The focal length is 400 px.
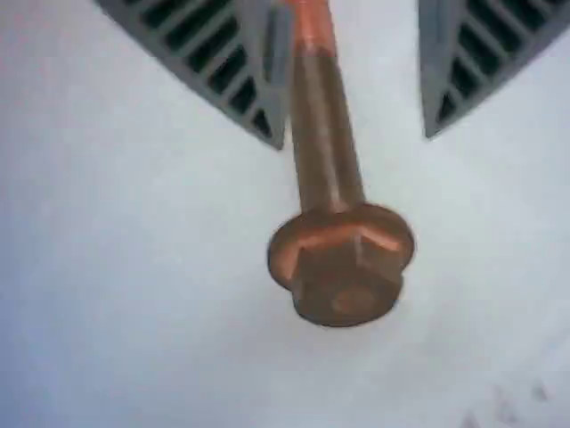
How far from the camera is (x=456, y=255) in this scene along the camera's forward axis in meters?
0.156

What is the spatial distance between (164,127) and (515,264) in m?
0.140

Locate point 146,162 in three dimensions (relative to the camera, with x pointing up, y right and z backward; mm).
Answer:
(17, -47, -149)

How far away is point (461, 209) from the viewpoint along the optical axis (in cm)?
14.6

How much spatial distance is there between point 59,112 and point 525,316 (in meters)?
0.196

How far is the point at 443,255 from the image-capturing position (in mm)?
157

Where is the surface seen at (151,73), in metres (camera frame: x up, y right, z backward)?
(0.043, -0.040, -0.131)

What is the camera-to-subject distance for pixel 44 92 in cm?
13.7

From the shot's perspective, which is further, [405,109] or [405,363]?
[405,363]

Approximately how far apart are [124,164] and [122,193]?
13 mm

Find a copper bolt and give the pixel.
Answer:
[333, 223]

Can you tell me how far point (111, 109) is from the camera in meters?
0.139

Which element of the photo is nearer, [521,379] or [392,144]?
[392,144]

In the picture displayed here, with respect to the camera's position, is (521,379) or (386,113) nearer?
(386,113)

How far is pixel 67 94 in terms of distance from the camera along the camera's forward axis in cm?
13.7

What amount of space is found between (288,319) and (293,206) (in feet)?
0.196

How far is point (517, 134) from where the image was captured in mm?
130

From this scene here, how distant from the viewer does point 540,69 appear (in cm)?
11.9
